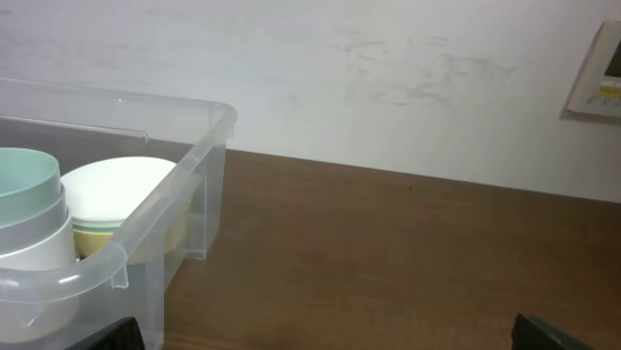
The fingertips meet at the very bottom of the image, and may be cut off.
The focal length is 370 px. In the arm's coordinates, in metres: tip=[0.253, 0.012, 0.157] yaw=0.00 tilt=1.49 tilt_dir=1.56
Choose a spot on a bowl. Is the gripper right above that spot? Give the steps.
Bowl: pixel (113, 194)
Where the gripper would land: below the image
Error right in the image ≈ -0.200 m
Error up in the image ≈ 0.263 m
Image right, in the arm's axes = (cos(yaw), sin(yaw)) = (cos(0.00), sin(0.00)) = (1.000, 0.000)
Image up, in the arm's axes = (-sin(yaw), cos(yaw)) = (0.000, 1.000)
Move = error right × image right + error up × image up = -0.200 × (1.000, 0.000) + 0.263 × (0.000, 1.000) = (-0.200, 0.263) m
Goal = tip + move = (0.253, 0.012) + (-0.200, 0.263) = (0.053, 0.275) m
Length of the move = √((-0.200)² + 0.263²) = 0.330 m
Lined up (within 0.02 m)? 0.330 ≥ 0.02, so no
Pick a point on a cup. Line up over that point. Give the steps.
Cup: pixel (7, 180)
Where the gripper would land: below the image
Error right in the image ≈ -0.208 m
Error up in the image ≈ 0.156 m
Image right, in the arm's axes = (cos(yaw), sin(yaw)) = (cos(0.00), sin(0.00)) = (1.000, 0.000)
Image up, in the arm's axes = (-sin(yaw), cos(yaw)) = (0.000, 1.000)
Move = error right × image right + error up × image up = -0.208 × (1.000, 0.000) + 0.156 × (0.000, 1.000) = (-0.208, 0.156) m
Goal = tip + move = (0.253, 0.012) + (-0.208, 0.156) = (0.045, 0.168) m
Length of the move = √((-0.208)² + 0.156²) = 0.260 m
Lined up to begin with (within 0.02 m)? 0.260 ≥ 0.02, so no
